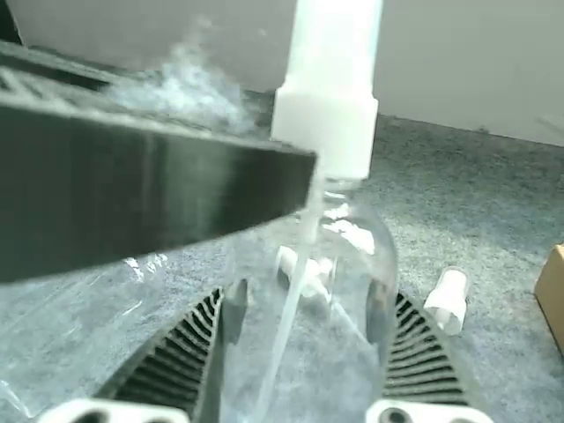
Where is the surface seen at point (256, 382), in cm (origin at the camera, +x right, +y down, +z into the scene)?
(-0.9, 4.1, 9.5)

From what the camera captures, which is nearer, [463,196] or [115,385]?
[115,385]

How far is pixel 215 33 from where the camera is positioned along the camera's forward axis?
479 mm

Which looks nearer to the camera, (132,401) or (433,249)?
(132,401)

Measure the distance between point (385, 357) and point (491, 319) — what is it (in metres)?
0.18

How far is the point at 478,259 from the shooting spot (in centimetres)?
27.7

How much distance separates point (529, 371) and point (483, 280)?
0.06 meters

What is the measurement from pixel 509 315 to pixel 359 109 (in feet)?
0.71

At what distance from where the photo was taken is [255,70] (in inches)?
19.13

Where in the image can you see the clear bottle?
(352,242)

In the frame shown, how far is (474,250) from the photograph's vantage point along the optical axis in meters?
0.28

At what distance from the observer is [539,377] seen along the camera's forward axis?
210mm

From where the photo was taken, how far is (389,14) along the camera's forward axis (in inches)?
15.29

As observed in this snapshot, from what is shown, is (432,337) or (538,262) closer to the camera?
(432,337)

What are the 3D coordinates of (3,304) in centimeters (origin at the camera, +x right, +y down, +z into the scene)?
(-18.2, 5.8, 25.0)

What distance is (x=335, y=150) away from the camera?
3.12 inches

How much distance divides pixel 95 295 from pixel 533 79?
41.1 cm

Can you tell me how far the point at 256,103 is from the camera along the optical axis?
47.6cm
